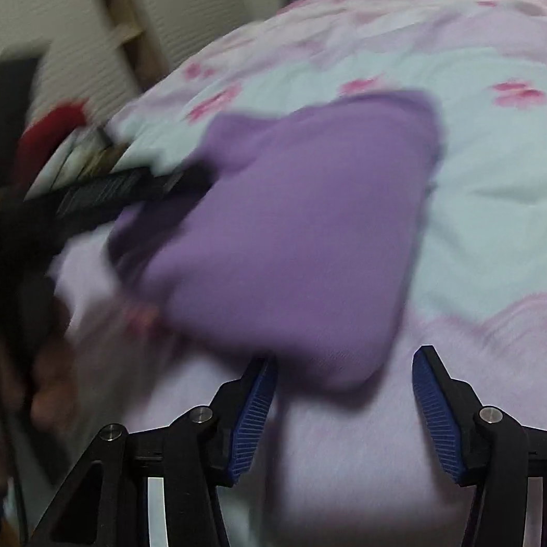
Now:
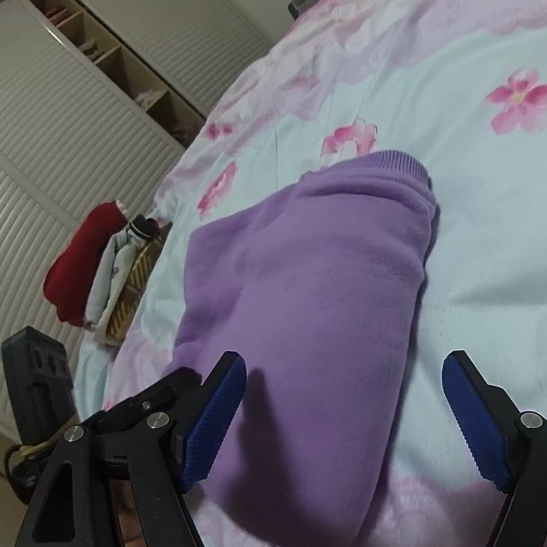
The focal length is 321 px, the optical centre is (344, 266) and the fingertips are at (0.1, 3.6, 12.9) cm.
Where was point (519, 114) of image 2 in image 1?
[514, 100]
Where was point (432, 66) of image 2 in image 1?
[447, 58]
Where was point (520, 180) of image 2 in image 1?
[512, 134]
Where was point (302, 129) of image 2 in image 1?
[316, 74]
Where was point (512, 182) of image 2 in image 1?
[506, 134]
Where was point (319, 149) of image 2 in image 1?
[334, 91]
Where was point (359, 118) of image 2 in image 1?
[383, 75]
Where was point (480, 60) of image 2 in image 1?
[488, 64]
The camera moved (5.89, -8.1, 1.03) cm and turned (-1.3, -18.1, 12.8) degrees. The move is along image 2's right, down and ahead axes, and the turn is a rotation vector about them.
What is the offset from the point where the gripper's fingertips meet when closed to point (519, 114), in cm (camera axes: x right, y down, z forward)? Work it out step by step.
Match in image 1: (514, 100)
Lens distortion: too large to triangulate
Estimated depth ≈ 13.7 cm
Right of the camera ≈ 9.2 cm
Down from the camera ≈ -8.0 cm
From the fingertips = (right, down, depth) - fingertips = (9.2, -8.0, 13.7) - (0.1, 3.6, 12.9) = (9.1, -11.6, 0.8) cm
If I closed now, would that point be between the fingertips? no
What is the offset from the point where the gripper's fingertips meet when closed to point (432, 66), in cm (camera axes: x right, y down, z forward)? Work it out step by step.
Match in image 1: (447, 58)
Lens distortion: large, but it has little effect on this depth
Corrected for the turn = (447, 58) rotated by (1.3, 18.1, -12.8) degrees = (516, -17)
Shift in x = 516 - 432 = 84 px
Pixels from centre = 516 - 344 = 172 px
Depth = (focal length * move right - pixels from centre * move ahead) / shift = (321 * 5.89 - 172 * 1.03) / 84 = (1890.69 - 177.16) / 84 = 1713.53 / 84 = 20.4 cm
Right of the camera ≈ 6.7 cm
Down from the camera ≈ -15.2 cm
From the fingertips = (right, down, depth) - fingertips = (6.7, -15.2, 20.4) - (0.1, 3.6, 12.9) = (6.6, -18.8, 7.5) cm
If I closed now, would that point be between the fingertips? no
